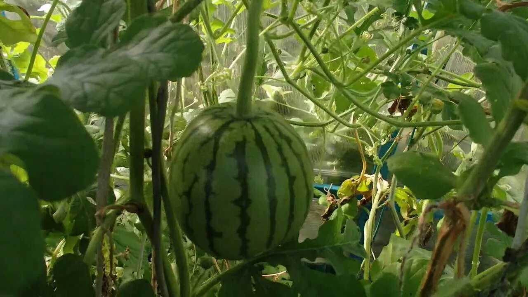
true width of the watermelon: 15cm.
